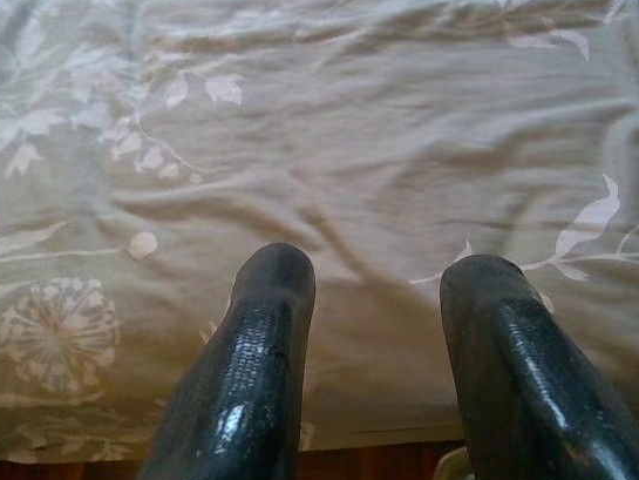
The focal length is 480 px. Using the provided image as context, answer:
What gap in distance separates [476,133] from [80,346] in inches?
12.30

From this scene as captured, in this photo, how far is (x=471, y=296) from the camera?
3.33 inches

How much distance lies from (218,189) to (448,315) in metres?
0.27

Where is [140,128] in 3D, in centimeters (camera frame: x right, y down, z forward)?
(-14.3, -8.9, 38.5)

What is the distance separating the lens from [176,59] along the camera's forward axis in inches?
16.29

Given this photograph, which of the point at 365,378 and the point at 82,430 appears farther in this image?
the point at 82,430

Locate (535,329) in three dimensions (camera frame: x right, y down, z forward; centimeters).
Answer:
(3.1, 1.3, 6.6)

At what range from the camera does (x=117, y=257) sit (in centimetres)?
33.7

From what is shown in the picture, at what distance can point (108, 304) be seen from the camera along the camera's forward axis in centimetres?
32.6

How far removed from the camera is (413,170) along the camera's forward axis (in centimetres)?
33.1

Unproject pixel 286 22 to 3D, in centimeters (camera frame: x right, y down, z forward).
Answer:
(-2.9, -18.8, 41.5)

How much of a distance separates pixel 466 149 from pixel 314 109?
0.12 m

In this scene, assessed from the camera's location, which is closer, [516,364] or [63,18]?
[516,364]

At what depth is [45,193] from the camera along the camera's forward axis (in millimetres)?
369

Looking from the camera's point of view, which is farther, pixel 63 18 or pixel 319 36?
pixel 63 18

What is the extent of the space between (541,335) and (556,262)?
0.26 m

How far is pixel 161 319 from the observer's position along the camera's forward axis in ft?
1.04

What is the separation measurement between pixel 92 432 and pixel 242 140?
0.940 ft

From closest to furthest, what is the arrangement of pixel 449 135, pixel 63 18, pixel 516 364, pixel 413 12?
pixel 516 364 < pixel 449 135 < pixel 413 12 < pixel 63 18

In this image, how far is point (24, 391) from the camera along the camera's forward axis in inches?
13.20

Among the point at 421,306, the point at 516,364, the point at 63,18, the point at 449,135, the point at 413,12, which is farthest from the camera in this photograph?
the point at 63,18

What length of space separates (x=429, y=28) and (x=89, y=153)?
0.29 m

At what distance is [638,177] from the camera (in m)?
0.30
